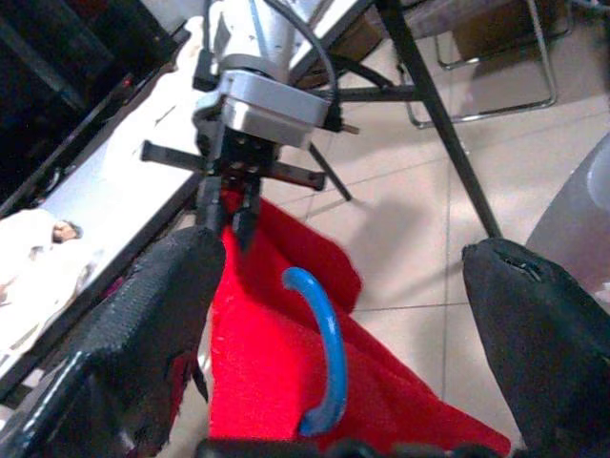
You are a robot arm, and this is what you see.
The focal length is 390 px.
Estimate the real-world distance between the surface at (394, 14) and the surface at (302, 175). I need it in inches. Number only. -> 18.2
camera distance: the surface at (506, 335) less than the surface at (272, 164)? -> yes
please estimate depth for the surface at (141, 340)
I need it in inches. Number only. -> 2.4
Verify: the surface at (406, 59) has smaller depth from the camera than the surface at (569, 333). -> no
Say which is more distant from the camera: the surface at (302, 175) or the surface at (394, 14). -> surface at (394, 14)
